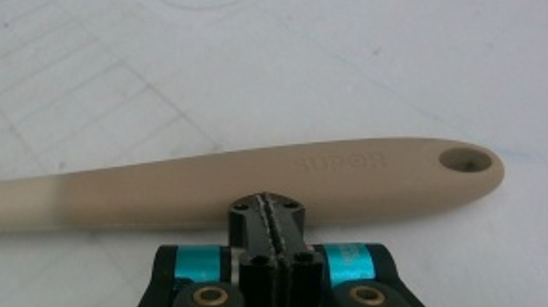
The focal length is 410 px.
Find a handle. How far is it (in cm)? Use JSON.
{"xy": [374, 179], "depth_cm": 9.2}
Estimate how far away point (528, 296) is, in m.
0.100
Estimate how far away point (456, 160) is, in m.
0.096
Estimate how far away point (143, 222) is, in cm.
9.8
